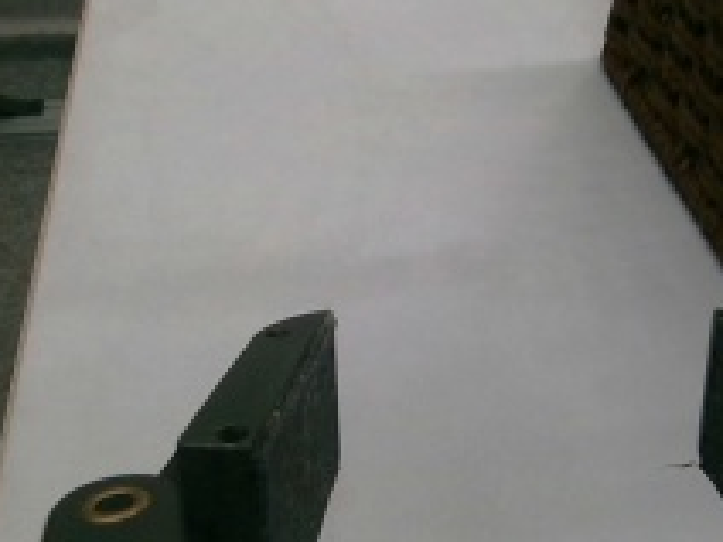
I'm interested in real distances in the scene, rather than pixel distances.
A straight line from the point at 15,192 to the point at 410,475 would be 45 inches long.
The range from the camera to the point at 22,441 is 7 inches.
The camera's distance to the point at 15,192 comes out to 47 inches.
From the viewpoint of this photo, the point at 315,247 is 9 inches away.
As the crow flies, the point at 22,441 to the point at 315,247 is 4 inches.
